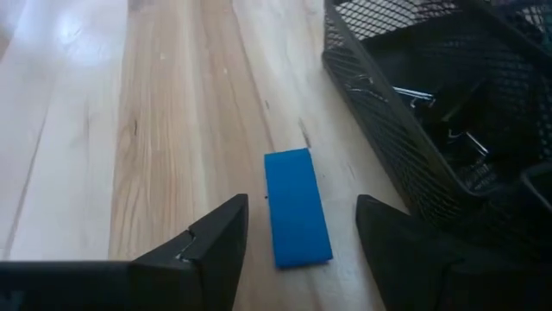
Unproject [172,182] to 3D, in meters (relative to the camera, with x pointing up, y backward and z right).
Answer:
(-0.012, -0.126, -0.047)

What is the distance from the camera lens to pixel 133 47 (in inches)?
7.00

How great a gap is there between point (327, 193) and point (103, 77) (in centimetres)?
14.9

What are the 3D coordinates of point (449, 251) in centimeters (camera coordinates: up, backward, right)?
(-2.2, -6.3, 3.9)

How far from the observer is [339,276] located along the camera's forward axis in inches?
3.95

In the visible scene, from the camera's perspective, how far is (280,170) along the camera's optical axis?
116 millimetres

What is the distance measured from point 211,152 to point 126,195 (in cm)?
4.2

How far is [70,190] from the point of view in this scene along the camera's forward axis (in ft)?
0.424

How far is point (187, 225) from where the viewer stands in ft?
0.378

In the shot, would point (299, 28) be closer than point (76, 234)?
No

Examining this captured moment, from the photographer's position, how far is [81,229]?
119 mm

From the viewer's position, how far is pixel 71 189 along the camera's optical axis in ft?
0.424

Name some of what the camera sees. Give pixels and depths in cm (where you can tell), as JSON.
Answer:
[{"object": "little blue eraser", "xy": [295, 206], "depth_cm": 10.8}, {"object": "black mesh organizer", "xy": [389, 130]}, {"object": "wooden table", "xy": [164, 130], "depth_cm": 14.2}]

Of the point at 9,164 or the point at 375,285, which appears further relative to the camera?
the point at 9,164

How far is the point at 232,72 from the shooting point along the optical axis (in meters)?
0.158

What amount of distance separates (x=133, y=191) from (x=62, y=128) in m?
0.064

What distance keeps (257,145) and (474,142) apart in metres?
0.092

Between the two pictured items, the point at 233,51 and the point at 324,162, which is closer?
the point at 324,162
